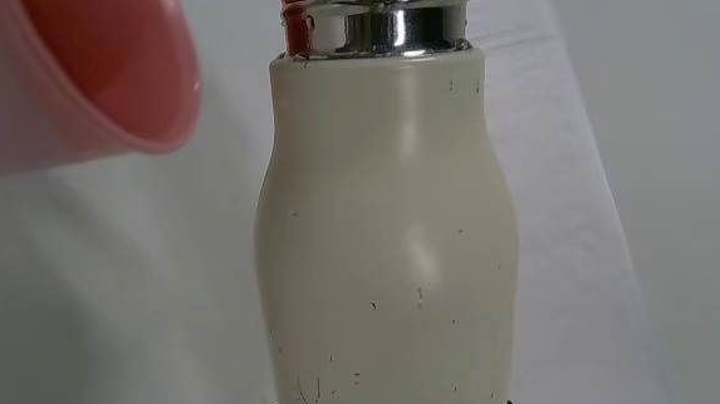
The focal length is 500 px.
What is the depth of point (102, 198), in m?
0.218
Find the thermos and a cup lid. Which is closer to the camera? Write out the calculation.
Thermos: pixel (387, 286), depth ≈ 10.8 cm
Cup lid: pixel (74, 55), depth ≈ 14.7 cm
Comparison: 10.8 < 14.7
Answer: thermos
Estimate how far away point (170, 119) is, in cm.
13.8
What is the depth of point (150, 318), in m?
0.233
